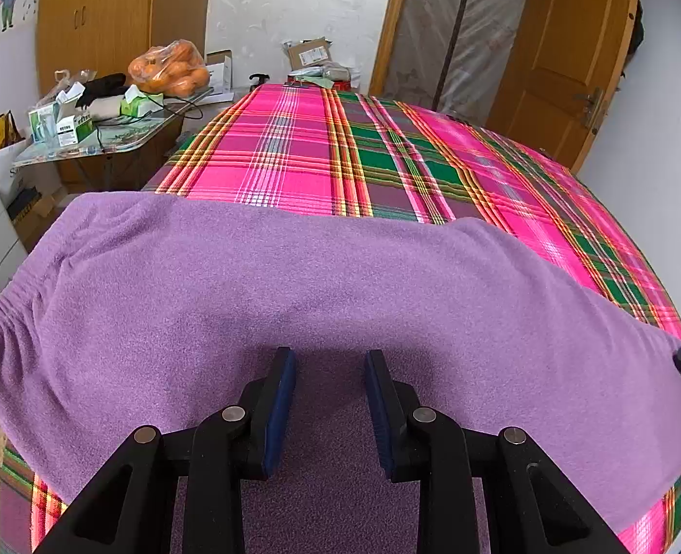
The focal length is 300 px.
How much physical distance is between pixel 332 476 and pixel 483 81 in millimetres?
2153

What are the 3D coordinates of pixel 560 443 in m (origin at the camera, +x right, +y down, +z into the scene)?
(0.114, 0.085, 0.105)

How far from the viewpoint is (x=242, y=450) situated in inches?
2.57

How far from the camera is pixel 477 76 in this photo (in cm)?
146.8

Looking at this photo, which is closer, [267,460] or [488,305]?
[267,460]

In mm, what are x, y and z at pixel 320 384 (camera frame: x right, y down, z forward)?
(-8, 43, 115)

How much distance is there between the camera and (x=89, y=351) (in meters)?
0.095

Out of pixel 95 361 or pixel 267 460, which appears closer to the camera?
pixel 267 460

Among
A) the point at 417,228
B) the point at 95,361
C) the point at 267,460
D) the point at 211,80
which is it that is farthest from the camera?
the point at 211,80

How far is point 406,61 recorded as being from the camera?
1440mm

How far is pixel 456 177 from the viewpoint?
0.298 metres

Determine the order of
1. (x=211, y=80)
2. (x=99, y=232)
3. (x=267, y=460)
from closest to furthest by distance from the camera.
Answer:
(x=267, y=460) < (x=99, y=232) < (x=211, y=80)

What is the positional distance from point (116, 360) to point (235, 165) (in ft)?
0.639

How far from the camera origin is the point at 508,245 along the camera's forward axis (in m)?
0.192

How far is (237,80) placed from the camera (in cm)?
134.4

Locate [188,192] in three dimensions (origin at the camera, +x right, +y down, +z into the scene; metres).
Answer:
(-0.116, -0.065, 0.202)

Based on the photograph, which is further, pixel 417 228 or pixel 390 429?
pixel 417 228

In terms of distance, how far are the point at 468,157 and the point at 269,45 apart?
146.8cm

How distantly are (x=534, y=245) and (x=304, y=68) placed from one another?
1383mm

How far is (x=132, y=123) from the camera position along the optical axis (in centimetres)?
60.2

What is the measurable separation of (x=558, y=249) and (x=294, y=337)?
0.281 m

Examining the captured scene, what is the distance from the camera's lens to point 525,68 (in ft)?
3.716

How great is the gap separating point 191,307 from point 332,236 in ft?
0.288
